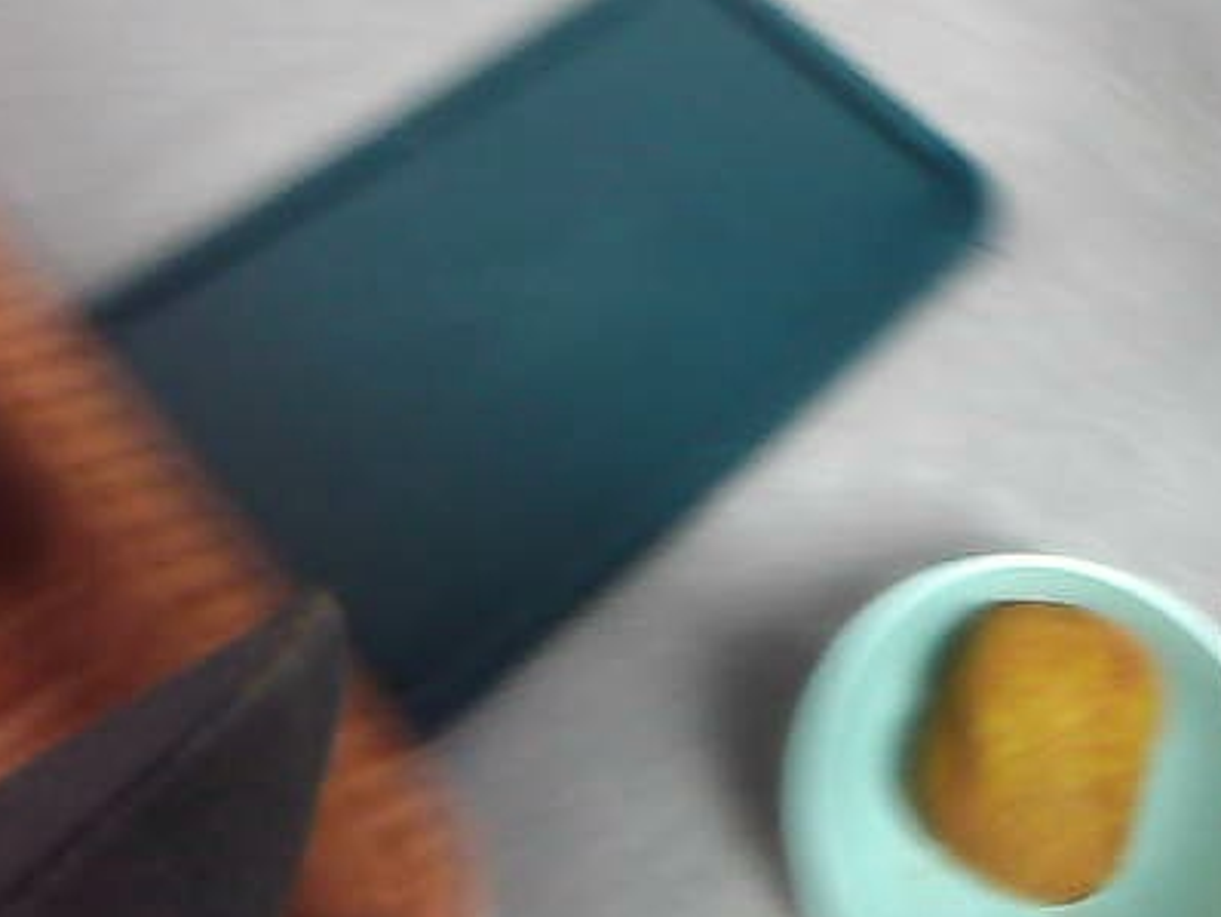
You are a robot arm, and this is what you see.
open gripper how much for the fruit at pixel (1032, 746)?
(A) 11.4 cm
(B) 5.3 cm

B

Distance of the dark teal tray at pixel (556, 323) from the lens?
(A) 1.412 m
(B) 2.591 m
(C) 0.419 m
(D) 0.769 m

C

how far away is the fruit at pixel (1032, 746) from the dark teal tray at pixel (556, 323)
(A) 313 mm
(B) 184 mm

B

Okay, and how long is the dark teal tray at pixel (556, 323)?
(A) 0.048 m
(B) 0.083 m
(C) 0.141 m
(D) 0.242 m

D

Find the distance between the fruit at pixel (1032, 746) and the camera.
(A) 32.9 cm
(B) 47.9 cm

A

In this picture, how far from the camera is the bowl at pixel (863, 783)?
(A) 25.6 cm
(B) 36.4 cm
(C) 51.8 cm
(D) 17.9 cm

B

